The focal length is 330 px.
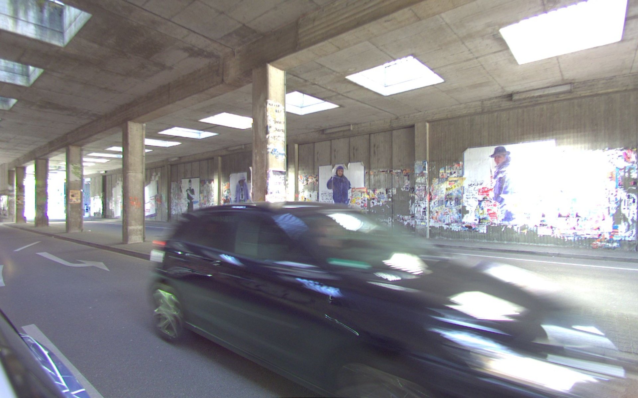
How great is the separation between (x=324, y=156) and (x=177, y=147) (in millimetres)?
9772

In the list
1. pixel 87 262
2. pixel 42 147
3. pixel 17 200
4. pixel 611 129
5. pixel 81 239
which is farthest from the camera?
pixel 17 200

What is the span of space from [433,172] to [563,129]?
13.7ft

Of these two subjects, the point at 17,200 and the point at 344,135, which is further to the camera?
the point at 17,200

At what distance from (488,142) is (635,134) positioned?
3.70m

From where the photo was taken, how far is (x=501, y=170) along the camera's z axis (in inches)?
447

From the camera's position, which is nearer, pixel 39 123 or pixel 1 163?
pixel 39 123

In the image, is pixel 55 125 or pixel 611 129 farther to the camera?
pixel 55 125

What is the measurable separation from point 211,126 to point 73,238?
7.15 meters

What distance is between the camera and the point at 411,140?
13.6 m

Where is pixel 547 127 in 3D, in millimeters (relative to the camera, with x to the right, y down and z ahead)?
(7420, -2184, 10536)

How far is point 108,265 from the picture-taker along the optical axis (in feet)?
26.3

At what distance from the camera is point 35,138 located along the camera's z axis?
17.0 meters

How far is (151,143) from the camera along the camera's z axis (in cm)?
1987

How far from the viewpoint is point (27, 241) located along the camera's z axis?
13.6 meters

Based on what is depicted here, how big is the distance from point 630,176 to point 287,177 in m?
9.68

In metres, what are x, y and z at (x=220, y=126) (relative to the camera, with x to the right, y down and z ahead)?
(-4.26, -3.13, 15.00)

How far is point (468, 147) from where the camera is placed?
473 inches

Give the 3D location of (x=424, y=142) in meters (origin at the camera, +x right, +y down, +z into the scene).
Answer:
(4.29, -2.12, 12.93)

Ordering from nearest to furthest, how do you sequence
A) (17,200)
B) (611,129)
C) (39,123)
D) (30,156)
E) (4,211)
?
(611,129)
(39,123)
(30,156)
(17,200)
(4,211)

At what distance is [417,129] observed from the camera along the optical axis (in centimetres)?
1308

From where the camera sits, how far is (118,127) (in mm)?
12041

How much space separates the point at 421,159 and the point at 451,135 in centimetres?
135
